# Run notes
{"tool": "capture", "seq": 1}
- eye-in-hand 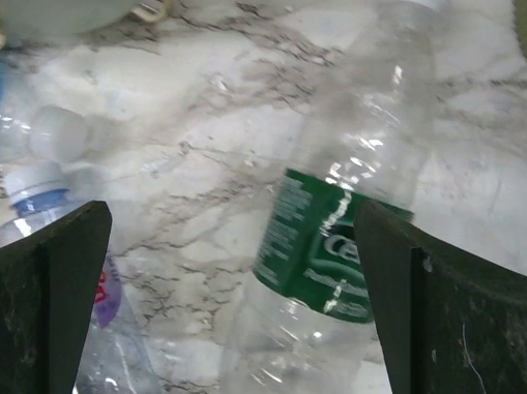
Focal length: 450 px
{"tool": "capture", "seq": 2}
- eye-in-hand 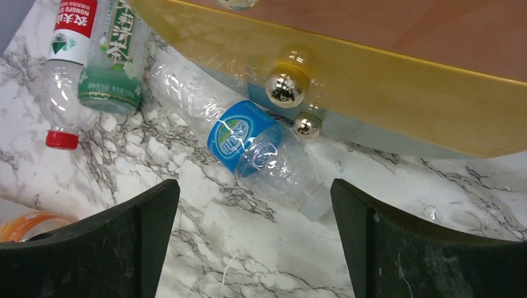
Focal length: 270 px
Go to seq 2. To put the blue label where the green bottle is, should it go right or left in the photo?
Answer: left
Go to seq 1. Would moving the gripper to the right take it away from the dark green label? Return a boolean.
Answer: false
